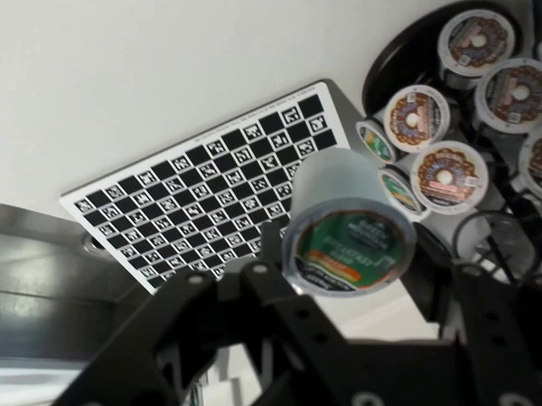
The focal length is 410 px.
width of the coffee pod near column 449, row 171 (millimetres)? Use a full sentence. The estimated width of the coffee pod near column 449, row 171 is 49 mm.
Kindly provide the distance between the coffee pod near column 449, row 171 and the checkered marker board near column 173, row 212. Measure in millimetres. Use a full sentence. The actual distance between the coffee pod near column 449, row 171 and the checkered marker board near column 173, row 212 is close to 282 mm.
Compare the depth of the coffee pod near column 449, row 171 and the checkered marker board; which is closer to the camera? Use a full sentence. Comparing the coffee pod near column 449, row 171 with the checkered marker board, the nearer to the camera is the coffee pod.
